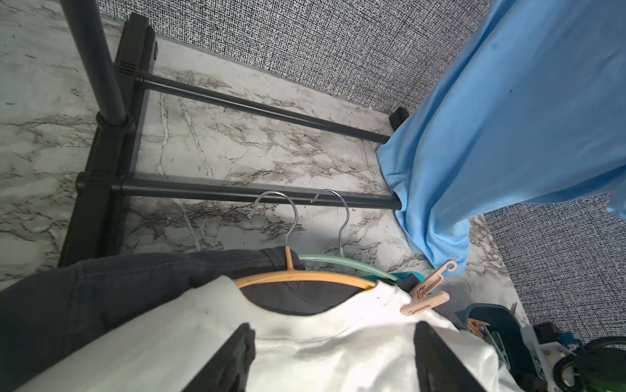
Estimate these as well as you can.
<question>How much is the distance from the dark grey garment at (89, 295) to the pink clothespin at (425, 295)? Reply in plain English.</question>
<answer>The distance separating the dark grey garment at (89, 295) and the pink clothespin at (425, 295) is roughly 28 centimeters.</answer>
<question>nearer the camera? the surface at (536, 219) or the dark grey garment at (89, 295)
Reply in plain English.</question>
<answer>Between the surface at (536, 219) and the dark grey garment at (89, 295), the one more in the foreground is the dark grey garment at (89, 295).</answer>
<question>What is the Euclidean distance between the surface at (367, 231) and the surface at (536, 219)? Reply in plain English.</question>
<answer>The straight-line distance between the surface at (367, 231) and the surface at (536, 219) is 51 centimeters.</answer>
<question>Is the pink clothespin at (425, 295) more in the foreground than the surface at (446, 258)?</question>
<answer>yes</answer>
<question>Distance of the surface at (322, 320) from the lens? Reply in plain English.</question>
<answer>The surface at (322, 320) appears at a camera distance of 22 centimeters.</answer>
